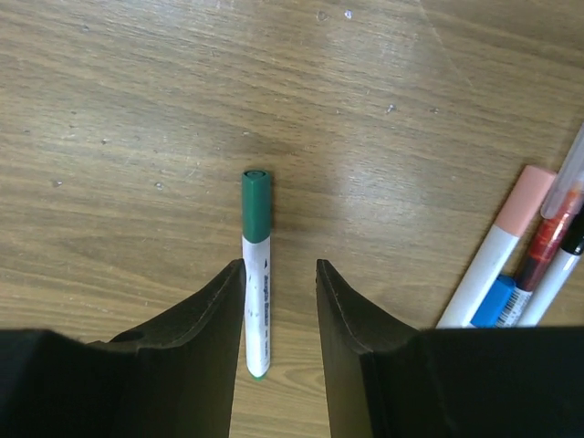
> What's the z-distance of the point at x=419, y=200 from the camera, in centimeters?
Roughly 16.4 centimeters from the viewpoint.
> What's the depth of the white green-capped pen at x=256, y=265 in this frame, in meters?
Roughly 0.167 meters from the viewpoint.
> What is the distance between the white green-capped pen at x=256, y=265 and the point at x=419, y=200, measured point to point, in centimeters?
approx 8.0 centimeters
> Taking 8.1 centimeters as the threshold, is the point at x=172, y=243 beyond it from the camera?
yes
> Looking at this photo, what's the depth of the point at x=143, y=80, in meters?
Approximately 0.139 meters.
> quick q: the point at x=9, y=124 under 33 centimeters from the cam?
yes
